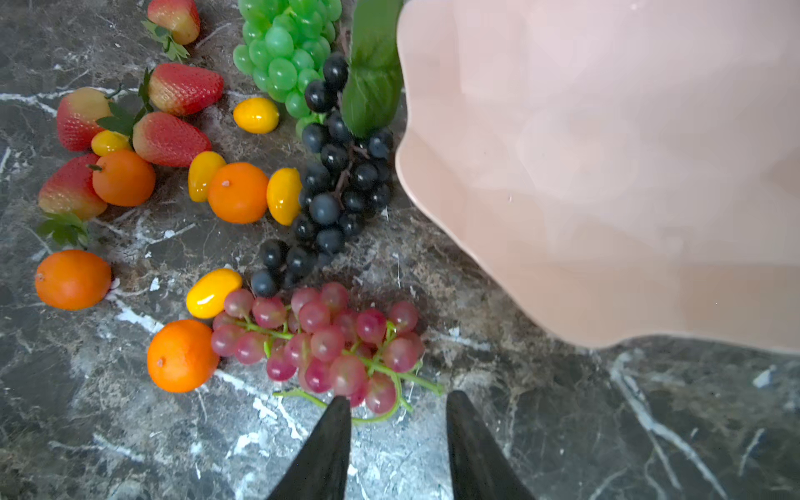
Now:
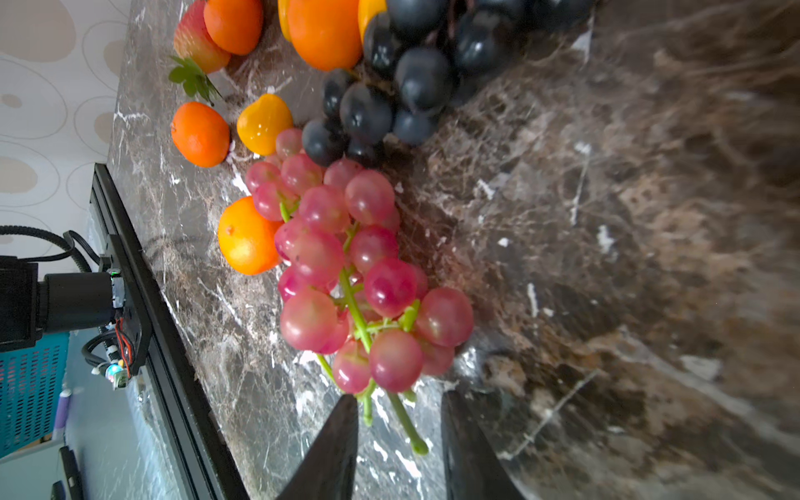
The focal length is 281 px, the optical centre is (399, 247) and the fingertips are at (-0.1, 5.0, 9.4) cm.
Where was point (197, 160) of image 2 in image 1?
[71, 304]
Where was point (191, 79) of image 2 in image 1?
[59, 229]
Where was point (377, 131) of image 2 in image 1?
[309, 266]
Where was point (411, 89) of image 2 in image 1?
[327, 246]
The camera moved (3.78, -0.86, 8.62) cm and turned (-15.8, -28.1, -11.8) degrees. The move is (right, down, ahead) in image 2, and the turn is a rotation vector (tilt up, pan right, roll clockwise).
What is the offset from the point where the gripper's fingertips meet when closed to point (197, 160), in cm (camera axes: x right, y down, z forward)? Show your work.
Match in image 1: (71, 304)
Lens distortion: small
With the camera's turn undone = (71, 304) rotated by (15.8, 28.1, 11.8) degrees = (291, 183)
Shift in x = 291 - 197 = 94 px
Pixels from centre = 291 - 399 = -108 px
Depth = (focal length · move right - pixels from centre · move ahead) / shift = (281 · 3.78 - (-108) · 8.62) / 94 = (1062.18 - (-930.96)) / 94 = 1993.14 / 94 = 21.2 cm
Right of the camera ≈ -15.3 cm
Down from the camera ≈ -6.2 cm
Offset = (right, down, depth) - fingertips = (-15.3, -6.2, 21.2) - (-0.1, 5.0, 9.4) = (-15.2, -11.2, 11.8) cm
Between the fingers? no
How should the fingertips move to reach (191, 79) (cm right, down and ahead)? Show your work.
Match in image 1: (59, 229)
Lens distortion: small
With the camera's turn undone = (59, 229) rotated by (15.8, 28.1, 11.8) degrees = (285, 125)
Shift in x = 285 - 191 = 94 px
Pixels from centre = 285 - 399 = -114 px
Depth = (focal length · move right - pixels from centre · move ahead) / shift = (281 · 3.78 - (-114) · 8.62) / 94 = (1062.18 - (-982.68)) / 94 = 2044.86 / 94 = 21.8 cm
Right of the camera ≈ -16.3 cm
Down from the camera ≈ -12.3 cm
Offset = (right, down, depth) - fingertips = (-16.3, -12.3, 21.8) - (-0.1, 5.0, 9.4) = (-16.2, -17.3, 12.4) cm
Between the fingers? no
